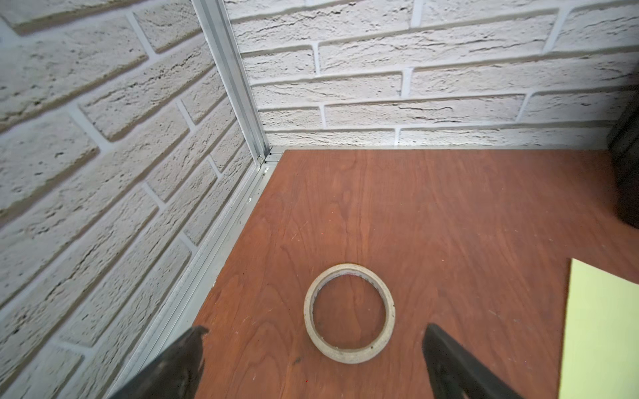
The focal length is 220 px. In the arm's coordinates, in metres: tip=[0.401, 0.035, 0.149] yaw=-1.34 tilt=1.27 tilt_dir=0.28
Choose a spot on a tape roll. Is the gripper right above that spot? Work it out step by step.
Tape roll: pixel (348, 356)
Spot straight below the gripper: (342, 394)
Error right in the image ≈ 0.008 m
Error up in the image ≈ 0.026 m
Image right, in the arm's axes = (cos(yaw), sin(yaw)) = (cos(-1.34), sin(-1.34)) = (0.229, -0.973)
Image up, in the arm's axes = (-sin(yaw), cos(yaw)) = (0.973, 0.229)
Move = error right * image right + error up * image up = 0.008 * (0.229, -0.973) + 0.026 * (0.973, 0.229) = (0.027, -0.002) m
Target = tip + move = (0.401, 0.035) + (0.027, -0.002) = (0.428, 0.033) m
Length of the move = sqrt(0.027^2 + (-0.002)^2) = 0.027 m
Lined up (within 0.02 m)? 0.027 >= 0.02, so no
